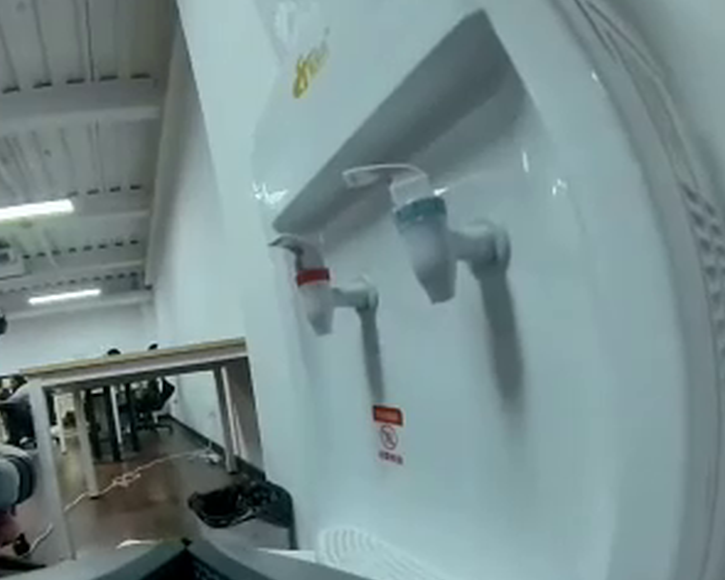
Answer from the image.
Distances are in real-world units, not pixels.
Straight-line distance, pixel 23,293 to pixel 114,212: 62 inches.
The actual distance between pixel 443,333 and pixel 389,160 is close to 5 inches.
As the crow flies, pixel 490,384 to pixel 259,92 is 34 inches.
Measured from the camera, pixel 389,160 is 11 inches away.
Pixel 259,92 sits 33 inches from the camera.
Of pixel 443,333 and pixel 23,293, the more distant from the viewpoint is pixel 23,293.
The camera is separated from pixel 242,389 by 79 inches.
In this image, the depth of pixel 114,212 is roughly 141 inches.
